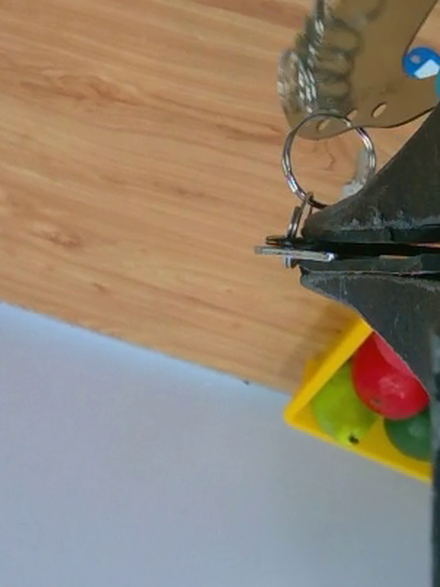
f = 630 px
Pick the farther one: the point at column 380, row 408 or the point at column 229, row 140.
point at column 380, row 408
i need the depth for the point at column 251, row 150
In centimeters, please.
46.7
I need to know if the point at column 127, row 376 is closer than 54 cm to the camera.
no
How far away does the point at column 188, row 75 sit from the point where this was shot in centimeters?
43.1
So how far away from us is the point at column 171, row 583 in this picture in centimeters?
62.2
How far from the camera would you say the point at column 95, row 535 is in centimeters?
64.0
